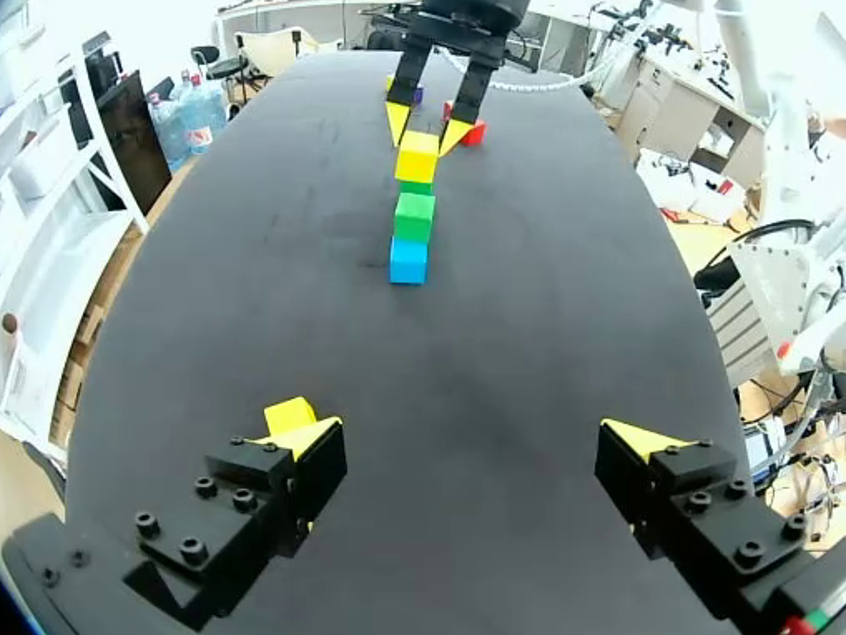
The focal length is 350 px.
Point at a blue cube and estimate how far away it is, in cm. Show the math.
Position in the image: (408, 255)
Edge pixels: (408, 241), (408, 283)
Size in pixels = 283 - 241 = 42 px
Physical size ~ 3.6 cm
Distance = focal length * physical size / size in pixels = 350 * 3.6 / 42 = 30.0 cm
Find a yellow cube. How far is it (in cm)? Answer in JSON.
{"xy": [418, 152], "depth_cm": 25.4}
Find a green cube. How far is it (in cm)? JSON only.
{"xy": [414, 210], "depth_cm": 28.0}
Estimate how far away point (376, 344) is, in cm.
27.2
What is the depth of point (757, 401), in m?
1.11
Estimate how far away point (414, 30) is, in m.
0.21
